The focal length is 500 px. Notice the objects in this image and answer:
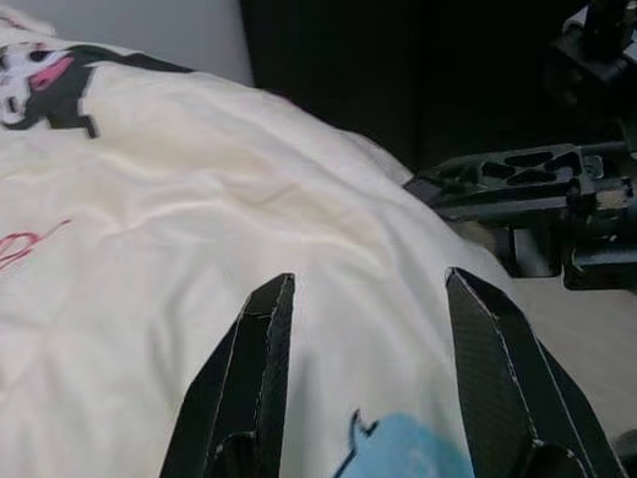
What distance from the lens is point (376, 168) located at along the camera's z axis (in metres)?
0.224

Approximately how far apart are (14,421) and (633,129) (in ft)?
0.841

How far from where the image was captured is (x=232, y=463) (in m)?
0.071

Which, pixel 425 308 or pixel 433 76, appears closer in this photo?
pixel 425 308

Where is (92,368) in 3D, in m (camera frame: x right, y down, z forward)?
(-0.075, 0.043, 0.163)

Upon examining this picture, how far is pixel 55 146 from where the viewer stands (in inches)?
13.40

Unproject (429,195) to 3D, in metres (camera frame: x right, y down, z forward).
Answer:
(0.048, -0.019, 0.218)

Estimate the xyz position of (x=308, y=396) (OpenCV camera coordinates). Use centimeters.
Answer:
(-0.3, 5.0, 16.1)

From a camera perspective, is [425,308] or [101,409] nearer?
[101,409]

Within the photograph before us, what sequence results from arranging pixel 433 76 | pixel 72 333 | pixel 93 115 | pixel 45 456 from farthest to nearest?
pixel 433 76 → pixel 93 115 → pixel 72 333 → pixel 45 456

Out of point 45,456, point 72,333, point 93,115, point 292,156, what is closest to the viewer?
point 45,456

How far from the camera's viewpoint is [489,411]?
8.4 centimetres

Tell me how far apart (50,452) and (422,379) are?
0.115 m

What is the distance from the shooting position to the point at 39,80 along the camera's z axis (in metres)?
0.399

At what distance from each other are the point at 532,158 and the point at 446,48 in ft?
2.210

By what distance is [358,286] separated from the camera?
187 millimetres

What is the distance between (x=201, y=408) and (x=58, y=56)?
44.6 centimetres

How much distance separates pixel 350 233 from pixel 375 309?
3.6 cm

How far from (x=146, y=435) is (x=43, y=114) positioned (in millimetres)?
318

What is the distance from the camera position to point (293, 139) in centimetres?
25.5

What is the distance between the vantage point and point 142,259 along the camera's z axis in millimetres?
207

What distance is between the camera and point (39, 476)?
0.140m

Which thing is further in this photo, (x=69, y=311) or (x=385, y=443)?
(x=69, y=311)
